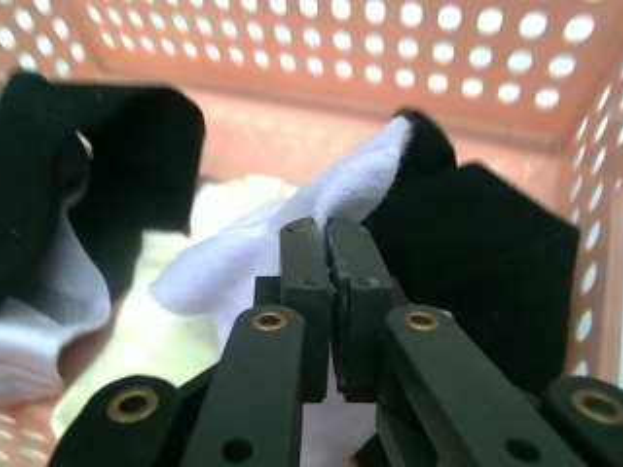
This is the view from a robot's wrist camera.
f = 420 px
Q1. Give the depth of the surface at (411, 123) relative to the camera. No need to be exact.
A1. around 17 cm

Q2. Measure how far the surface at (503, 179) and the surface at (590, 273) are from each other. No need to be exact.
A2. around 4 cm

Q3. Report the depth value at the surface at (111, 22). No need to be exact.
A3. around 23 cm

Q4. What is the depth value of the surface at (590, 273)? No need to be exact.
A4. around 13 cm

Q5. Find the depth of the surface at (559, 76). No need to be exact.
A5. around 17 cm

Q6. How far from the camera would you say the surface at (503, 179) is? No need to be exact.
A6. around 14 cm

